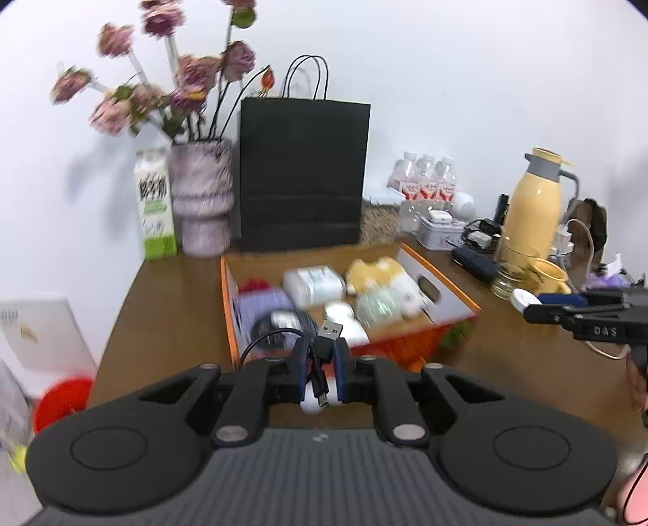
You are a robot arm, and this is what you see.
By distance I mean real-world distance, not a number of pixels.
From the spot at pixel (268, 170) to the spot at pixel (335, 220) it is 18 cm.
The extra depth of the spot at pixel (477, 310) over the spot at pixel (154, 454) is 34 cm.
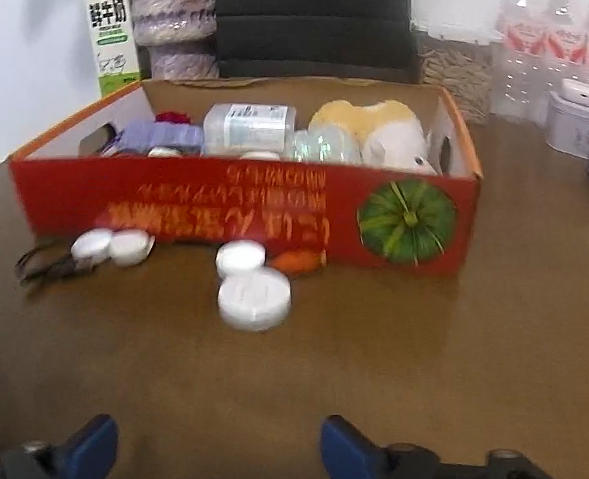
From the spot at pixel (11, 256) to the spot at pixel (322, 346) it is 26 cm.
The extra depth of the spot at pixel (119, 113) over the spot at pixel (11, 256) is 13 cm.
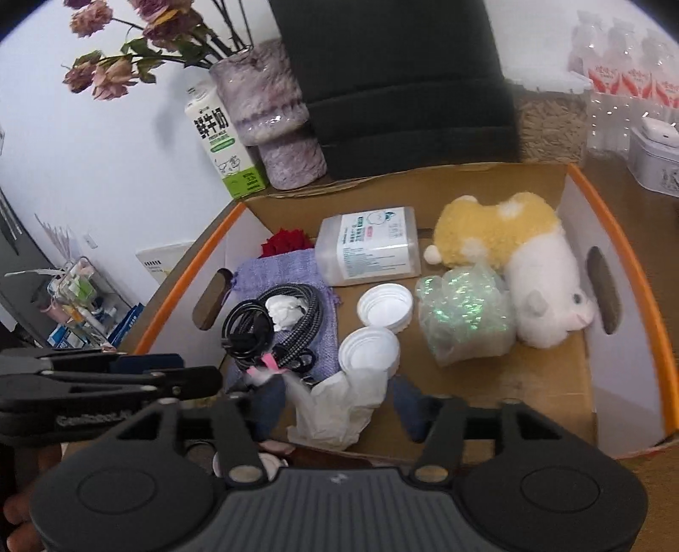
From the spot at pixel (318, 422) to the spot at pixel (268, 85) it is 42 cm.
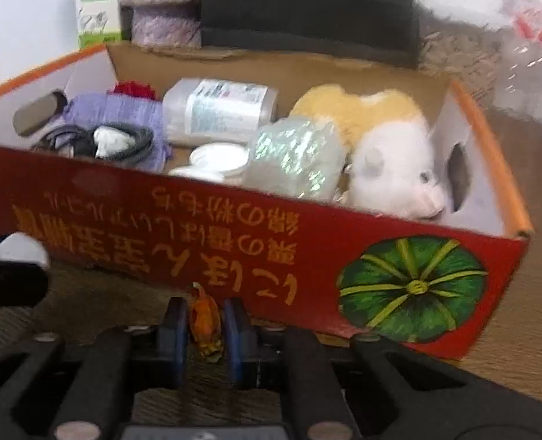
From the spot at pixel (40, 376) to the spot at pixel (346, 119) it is 26 cm.
